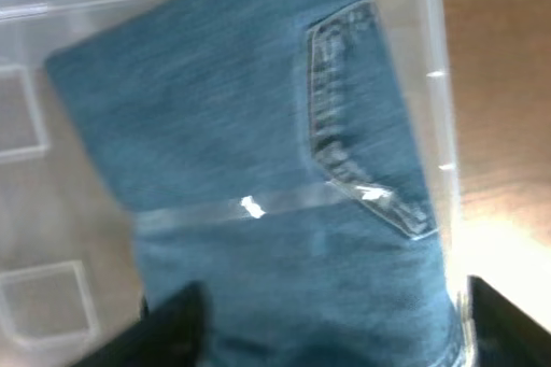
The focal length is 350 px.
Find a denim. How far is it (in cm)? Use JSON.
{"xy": [230, 96], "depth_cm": 18.8}
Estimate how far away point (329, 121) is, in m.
0.188
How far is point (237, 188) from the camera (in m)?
0.205
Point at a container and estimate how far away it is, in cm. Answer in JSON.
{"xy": [56, 264], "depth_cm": 30.9}
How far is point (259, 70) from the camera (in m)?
0.182
